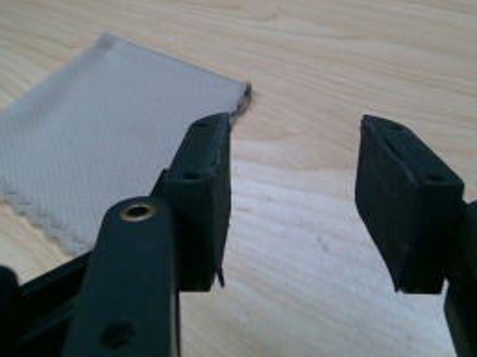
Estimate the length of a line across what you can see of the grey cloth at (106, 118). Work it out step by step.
Actual size: about 12.7 cm
Opposite edges: (13, 204), (171, 59)
Size in pixels = sqrt((171 - 13)^2 + (204 - 59)^2) = 214 px
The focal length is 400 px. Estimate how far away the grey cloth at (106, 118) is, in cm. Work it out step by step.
Depth = focal length * actual size / size in pixels = 400 * 12.7 / 214 = 23.7 cm
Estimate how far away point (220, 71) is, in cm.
26.3
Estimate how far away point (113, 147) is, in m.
0.224
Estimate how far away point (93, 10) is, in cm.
33.2
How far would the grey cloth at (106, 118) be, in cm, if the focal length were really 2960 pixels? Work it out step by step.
Depth = focal length * actual size / size in pixels = 2960 * 12.7 / 214 = 175.7 cm
